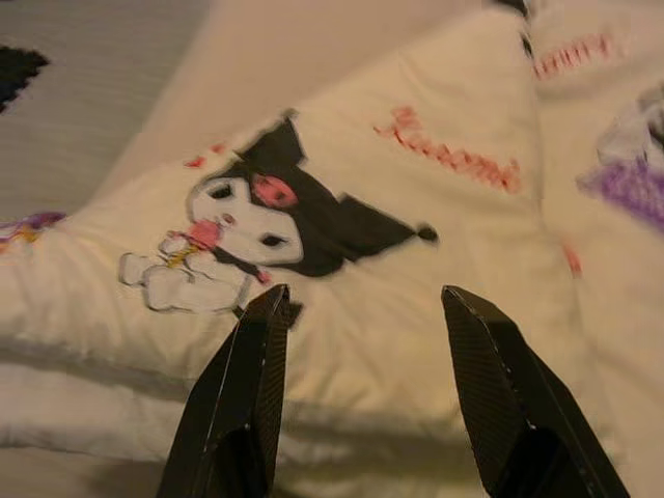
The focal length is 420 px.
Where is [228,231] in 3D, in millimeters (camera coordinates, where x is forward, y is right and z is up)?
(334, -84, 12)

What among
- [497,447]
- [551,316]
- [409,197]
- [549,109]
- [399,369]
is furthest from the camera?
[549,109]

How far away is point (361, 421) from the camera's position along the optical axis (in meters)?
0.26

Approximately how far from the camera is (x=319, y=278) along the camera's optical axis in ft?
1.02

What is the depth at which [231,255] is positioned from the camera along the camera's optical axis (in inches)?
12.45

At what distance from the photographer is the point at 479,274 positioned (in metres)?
0.35

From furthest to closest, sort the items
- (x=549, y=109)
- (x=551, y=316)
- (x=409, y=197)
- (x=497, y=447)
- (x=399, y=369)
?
(x=549, y=109) > (x=409, y=197) > (x=551, y=316) > (x=399, y=369) > (x=497, y=447)

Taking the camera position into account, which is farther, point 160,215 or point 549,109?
point 549,109

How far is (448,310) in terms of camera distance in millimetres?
116

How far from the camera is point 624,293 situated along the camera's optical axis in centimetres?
37.6

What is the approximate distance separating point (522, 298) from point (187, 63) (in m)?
0.59

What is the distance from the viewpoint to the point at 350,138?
0.42 meters

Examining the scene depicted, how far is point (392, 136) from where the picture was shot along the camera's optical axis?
426mm

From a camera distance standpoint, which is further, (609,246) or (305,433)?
(609,246)

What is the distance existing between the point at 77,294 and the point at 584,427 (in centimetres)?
30.3

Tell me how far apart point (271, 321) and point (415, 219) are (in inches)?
11.72

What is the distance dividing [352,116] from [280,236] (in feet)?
0.57

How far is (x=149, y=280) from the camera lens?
291 millimetres

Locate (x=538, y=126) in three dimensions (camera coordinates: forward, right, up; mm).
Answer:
(448, 215, 128)

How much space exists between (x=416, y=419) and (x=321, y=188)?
20.9 cm

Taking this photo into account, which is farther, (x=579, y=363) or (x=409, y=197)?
(x=409, y=197)

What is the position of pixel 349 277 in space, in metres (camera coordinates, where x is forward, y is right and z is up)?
(0.318, 0.011, -0.023)

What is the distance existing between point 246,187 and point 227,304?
130 mm
